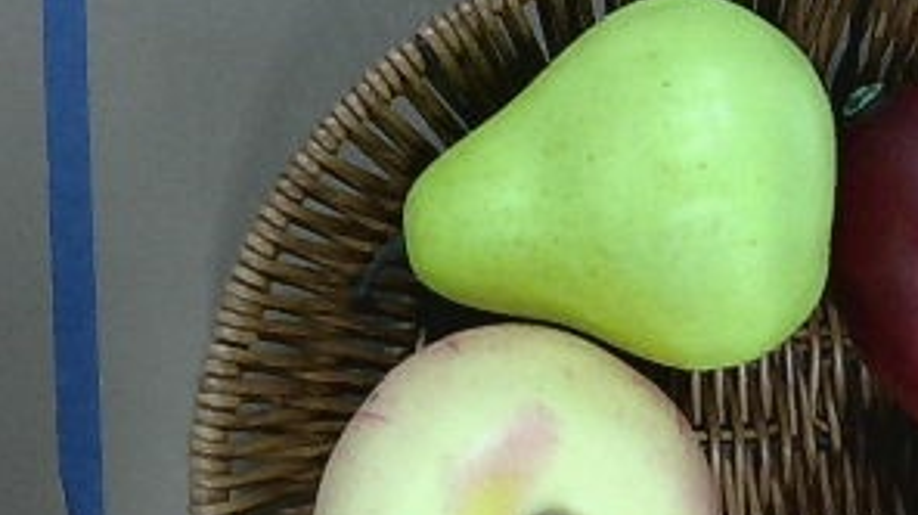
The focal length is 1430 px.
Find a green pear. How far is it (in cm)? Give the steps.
Position in the image: (646, 197)
Opposite edges: (489, 120), (830, 222)
Size in the image = √((830 − 489)² + (222 − 120)²) = 356 px
True size ≈ 7.1 cm
Distance = focal length × true size / size in the image = 1430 × 7.1 / 356 = 28.5 cm
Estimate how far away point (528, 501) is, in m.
0.26
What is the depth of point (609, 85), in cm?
27.7
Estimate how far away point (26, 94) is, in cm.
33.7
